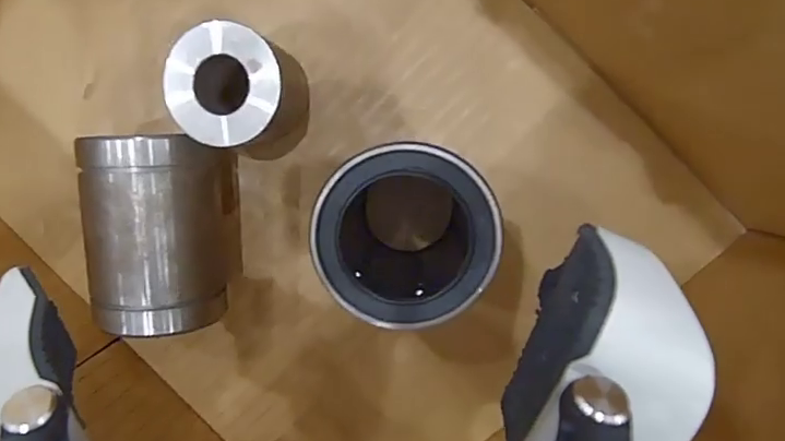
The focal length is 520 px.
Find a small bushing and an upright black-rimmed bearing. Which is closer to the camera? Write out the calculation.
Small bushing: pixel (234, 84), depth: about 17.0 cm
Upright black-rimmed bearing: pixel (406, 235), depth: about 20.3 cm
Depths: 17.0 < 20.3
Closer: small bushing
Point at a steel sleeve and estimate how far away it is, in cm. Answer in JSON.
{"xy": [150, 235], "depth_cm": 17.3}
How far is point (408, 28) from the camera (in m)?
0.19
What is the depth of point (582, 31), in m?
0.17
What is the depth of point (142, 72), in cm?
21.3
